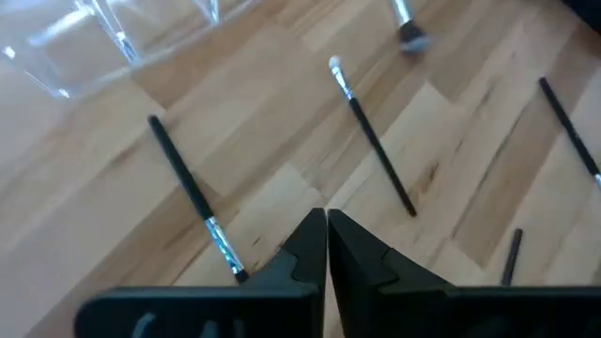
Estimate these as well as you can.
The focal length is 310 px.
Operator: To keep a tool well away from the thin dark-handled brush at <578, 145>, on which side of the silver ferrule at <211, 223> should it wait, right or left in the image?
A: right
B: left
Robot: B
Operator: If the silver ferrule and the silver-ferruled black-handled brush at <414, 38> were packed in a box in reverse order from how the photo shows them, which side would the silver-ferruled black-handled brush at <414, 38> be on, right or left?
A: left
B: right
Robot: A
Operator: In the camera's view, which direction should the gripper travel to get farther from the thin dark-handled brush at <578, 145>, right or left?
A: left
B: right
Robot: A
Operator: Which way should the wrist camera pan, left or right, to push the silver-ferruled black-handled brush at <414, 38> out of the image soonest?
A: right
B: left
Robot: B
